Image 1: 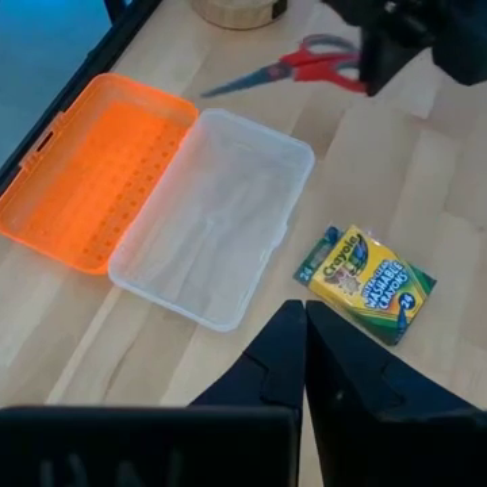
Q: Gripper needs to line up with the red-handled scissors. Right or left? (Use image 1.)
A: right
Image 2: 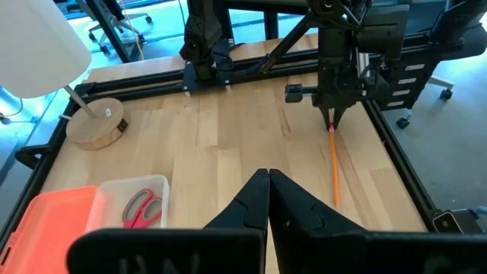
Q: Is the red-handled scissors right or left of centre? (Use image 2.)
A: left
